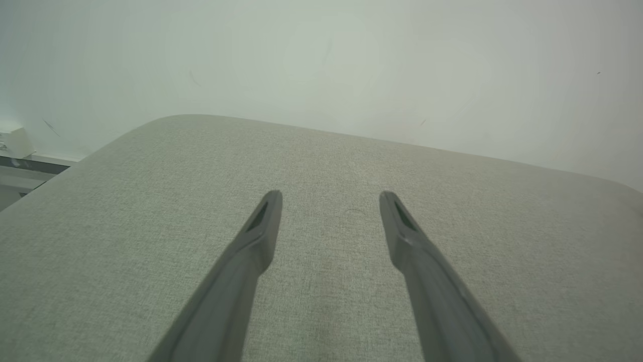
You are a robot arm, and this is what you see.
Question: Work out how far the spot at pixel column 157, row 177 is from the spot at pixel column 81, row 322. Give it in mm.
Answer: Best guess: 159 millimetres.

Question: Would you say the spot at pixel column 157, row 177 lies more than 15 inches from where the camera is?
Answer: no

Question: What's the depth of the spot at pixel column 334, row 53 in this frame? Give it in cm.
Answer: It's about 54.9 centimetres away.

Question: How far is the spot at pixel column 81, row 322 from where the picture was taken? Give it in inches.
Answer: Close to 6.1 inches.

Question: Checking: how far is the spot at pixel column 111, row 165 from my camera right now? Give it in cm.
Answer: That's 29.7 centimetres.

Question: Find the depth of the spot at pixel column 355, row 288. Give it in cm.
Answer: Its depth is about 19.4 centimetres.

